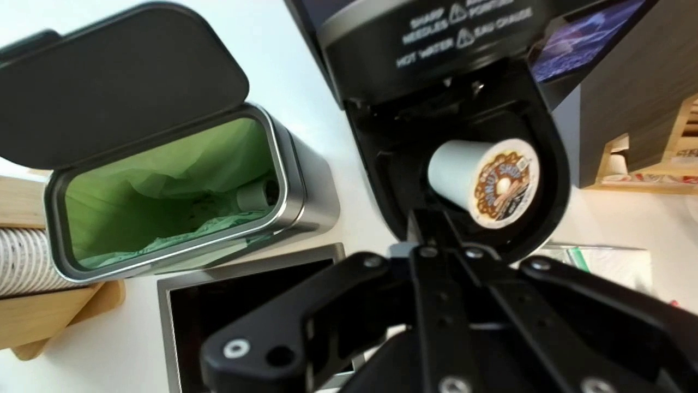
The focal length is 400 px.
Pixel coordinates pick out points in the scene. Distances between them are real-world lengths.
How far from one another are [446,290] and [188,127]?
0.33m

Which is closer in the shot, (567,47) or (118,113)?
(567,47)

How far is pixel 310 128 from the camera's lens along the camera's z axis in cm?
58.3

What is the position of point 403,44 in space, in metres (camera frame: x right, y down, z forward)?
(0.020, -0.058, 0.152)

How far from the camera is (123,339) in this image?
589 mm

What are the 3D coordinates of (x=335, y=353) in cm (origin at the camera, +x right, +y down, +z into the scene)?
(-0.5, 4.4, 11.3)

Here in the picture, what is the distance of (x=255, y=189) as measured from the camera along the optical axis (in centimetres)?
52.2

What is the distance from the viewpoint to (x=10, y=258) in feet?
1.52

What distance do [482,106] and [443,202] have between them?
0.07m

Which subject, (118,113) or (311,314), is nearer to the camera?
(311,314)

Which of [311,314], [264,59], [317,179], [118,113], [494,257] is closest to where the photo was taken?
[311,314]

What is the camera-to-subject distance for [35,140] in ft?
1.13

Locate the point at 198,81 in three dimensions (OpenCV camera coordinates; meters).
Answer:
(-0.123, -0.094, 0.321)

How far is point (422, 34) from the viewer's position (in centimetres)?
14.8

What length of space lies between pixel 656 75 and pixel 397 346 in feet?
1.24

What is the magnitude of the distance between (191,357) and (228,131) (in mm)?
362

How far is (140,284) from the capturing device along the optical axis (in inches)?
23.44

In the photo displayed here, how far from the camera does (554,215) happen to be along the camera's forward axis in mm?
237

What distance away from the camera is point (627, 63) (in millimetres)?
396

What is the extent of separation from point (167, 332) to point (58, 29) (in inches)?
21.41

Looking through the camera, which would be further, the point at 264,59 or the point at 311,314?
the point at 264,59

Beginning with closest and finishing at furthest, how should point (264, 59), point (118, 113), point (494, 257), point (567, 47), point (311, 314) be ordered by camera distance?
point (311, 314) < point (494, 257) < point (567, 47) < point (118, 113) < point (264, 59)

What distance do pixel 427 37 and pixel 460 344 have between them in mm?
112
